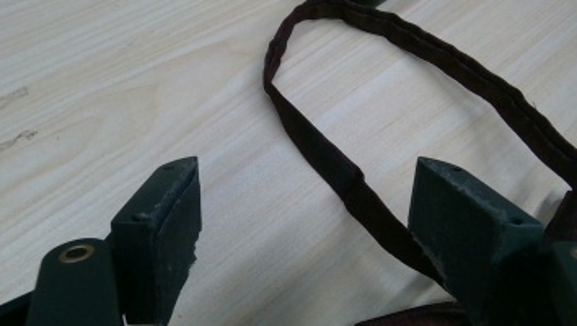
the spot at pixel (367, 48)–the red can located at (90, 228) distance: not in this picture
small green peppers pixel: not in frame
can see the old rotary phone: no
